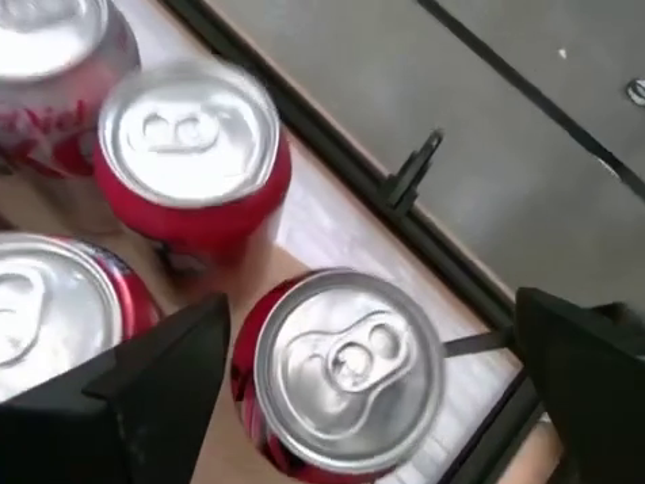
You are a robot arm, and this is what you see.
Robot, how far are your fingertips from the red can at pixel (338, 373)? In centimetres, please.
1.8
